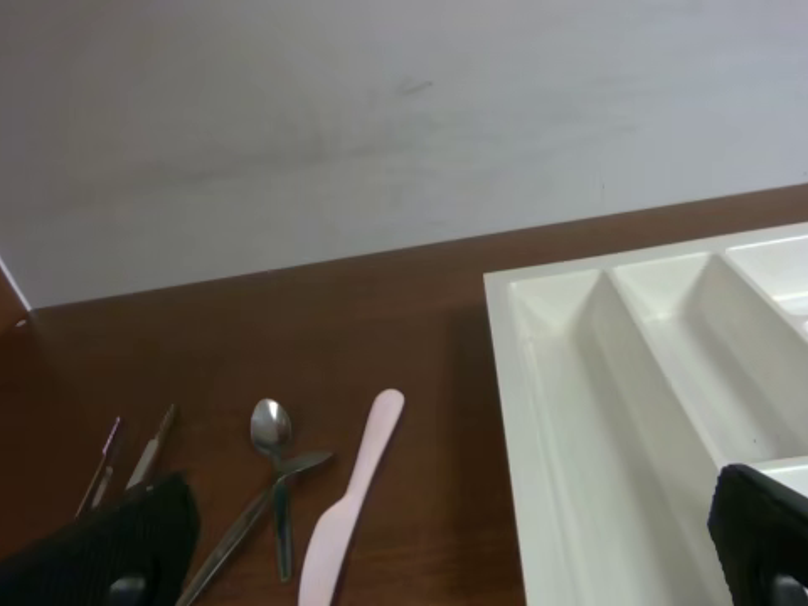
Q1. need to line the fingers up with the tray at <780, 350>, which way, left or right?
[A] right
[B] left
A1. [A] right

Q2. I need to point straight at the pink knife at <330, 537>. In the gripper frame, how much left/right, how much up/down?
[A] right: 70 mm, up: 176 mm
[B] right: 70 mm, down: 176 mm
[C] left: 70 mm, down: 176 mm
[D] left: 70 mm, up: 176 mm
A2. [C] left: 70 mm, down: 176 mm

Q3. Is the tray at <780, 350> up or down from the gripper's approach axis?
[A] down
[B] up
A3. [A] down

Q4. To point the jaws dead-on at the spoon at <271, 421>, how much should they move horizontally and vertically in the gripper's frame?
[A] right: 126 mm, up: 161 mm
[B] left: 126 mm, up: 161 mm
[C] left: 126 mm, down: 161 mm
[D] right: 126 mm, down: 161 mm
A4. [C] left: 126 mm, down: 161 mm

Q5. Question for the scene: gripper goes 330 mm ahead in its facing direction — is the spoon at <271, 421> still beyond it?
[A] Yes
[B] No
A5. [B] No

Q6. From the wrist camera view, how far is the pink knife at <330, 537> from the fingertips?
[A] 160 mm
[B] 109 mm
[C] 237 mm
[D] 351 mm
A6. [C] 237 mm

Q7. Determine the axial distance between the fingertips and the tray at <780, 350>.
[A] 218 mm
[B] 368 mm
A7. [A] 218 mm

